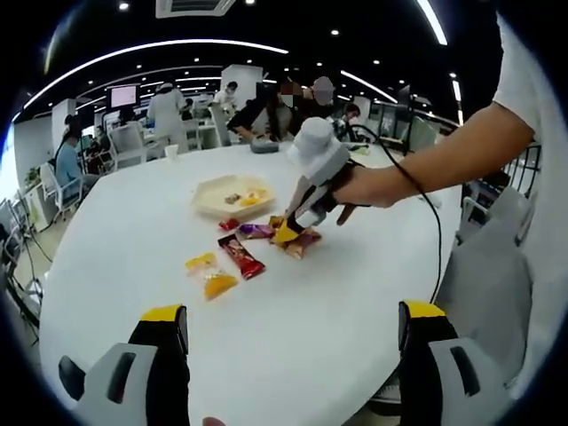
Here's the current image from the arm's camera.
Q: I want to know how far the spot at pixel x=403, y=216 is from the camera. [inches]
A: 18.3 inches
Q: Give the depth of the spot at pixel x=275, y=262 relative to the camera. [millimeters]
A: 307 millimeters
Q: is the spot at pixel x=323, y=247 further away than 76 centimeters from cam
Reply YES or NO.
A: NO
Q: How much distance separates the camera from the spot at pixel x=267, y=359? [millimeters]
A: 170 millimeters
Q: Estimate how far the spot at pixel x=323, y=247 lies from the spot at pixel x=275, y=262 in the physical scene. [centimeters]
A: 9.7 centimeters
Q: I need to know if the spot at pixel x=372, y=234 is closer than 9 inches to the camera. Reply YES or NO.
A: NO
